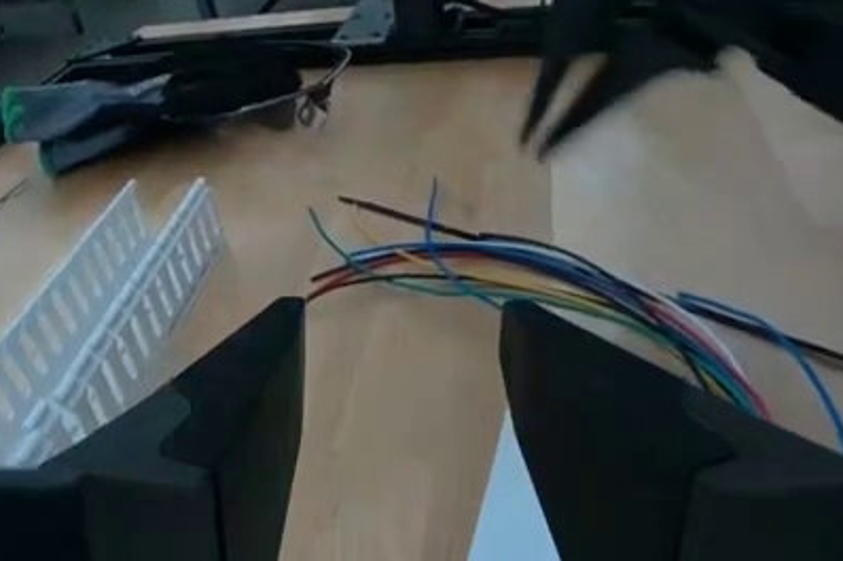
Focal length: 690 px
Q: Looking at this frame, should the TCP go left to align with the ziptie seen at (820, 352)? Return JSON.
A: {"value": false}
Q: find the forward offset of the ziptie seen at (820, 352) from the fingertips along the approach axis
In cm, please. No need to be exact. Return JSON.
A: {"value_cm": 15}
